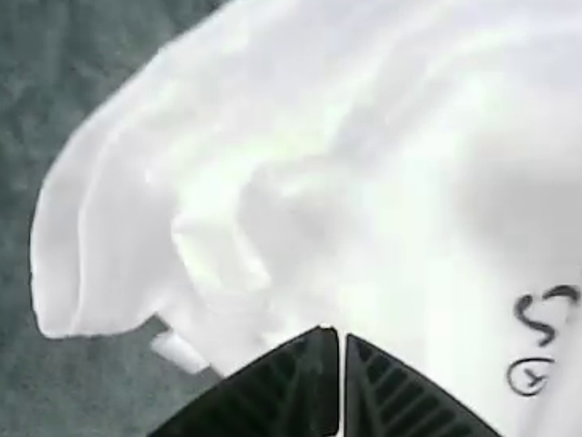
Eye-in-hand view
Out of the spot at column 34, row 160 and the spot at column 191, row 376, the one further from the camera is the spot at column 191, row 376.
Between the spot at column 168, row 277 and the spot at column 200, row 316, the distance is 1.4 centimeters.
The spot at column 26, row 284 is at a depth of 20.7 centimeters.
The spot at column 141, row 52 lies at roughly 16.9 centimeters from the camera.
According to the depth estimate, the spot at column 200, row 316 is 20.0 centimeters from the camera.
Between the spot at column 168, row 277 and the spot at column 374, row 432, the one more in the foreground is the spot at column 374, row 432.
